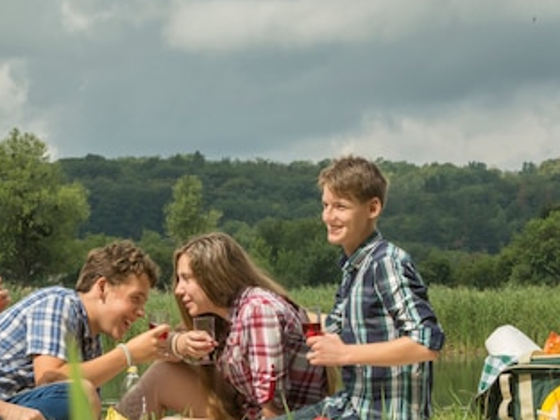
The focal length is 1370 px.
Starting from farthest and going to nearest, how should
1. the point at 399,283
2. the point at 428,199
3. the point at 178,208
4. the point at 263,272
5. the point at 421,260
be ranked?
the point at 428,199 → the point at 421,260 → the point at 178,208 → the point at 263,272 → the point at 399,283

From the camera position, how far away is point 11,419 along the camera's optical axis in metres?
4.33

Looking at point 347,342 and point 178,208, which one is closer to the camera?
point 347,342

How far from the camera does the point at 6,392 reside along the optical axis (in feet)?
16.1

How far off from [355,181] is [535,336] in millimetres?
14733

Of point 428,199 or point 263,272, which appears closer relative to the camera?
point 263,272

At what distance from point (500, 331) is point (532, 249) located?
46427 mm

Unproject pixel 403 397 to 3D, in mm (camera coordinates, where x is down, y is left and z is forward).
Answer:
(655, -429, 4799)

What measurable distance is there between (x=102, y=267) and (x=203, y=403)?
0.74 meters

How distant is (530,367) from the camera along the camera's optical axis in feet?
15.6

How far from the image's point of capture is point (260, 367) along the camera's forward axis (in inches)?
195

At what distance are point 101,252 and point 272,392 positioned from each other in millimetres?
814

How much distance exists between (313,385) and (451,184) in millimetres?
73033

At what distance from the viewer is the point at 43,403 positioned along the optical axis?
4.57 metres

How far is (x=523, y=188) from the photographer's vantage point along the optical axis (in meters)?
74.7

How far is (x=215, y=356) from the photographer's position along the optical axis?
5.25 meters

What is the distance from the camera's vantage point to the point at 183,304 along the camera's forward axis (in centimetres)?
534

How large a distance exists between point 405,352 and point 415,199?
2786 inches

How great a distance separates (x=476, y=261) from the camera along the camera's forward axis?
5638cm

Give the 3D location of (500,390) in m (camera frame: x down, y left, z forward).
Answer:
(0.64, -0.78, 4.93)

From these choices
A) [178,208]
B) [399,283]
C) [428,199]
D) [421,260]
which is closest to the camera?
[399,283]

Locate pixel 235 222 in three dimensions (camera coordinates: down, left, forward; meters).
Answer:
(0.67, 2.41, 73.38)
